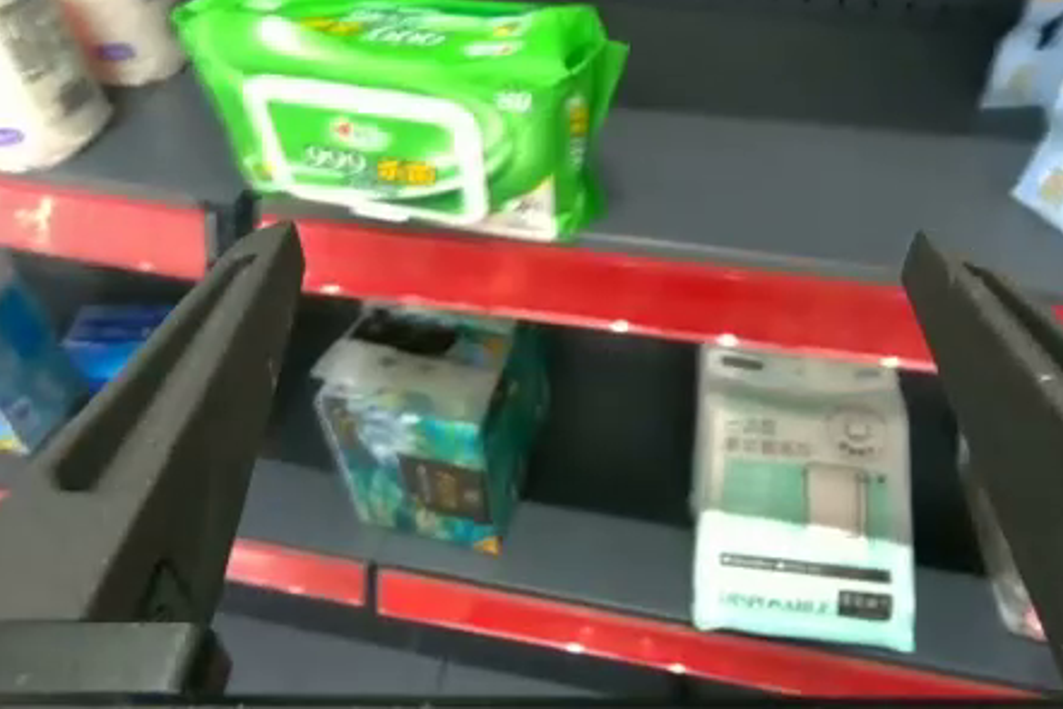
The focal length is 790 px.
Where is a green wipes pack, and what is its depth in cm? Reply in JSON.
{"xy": [402, 99], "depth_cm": 37.0}
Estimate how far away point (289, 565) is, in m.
0.819
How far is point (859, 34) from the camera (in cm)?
57.3
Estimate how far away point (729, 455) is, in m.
0.692
